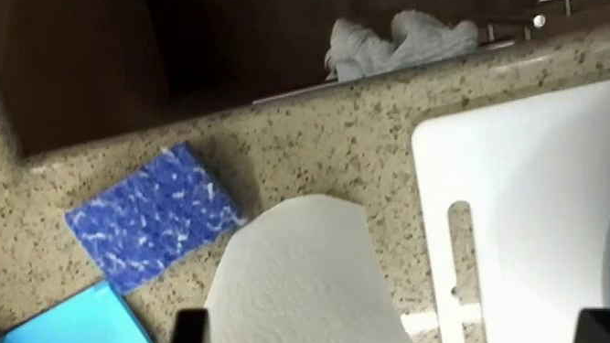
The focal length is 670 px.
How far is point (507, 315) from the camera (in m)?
0.479
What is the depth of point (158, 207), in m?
0.442
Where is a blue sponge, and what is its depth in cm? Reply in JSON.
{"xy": [166, 212], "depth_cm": 44.3}
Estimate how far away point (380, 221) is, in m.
0.465
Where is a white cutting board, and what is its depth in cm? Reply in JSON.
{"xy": [532, 157], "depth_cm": 44.1}
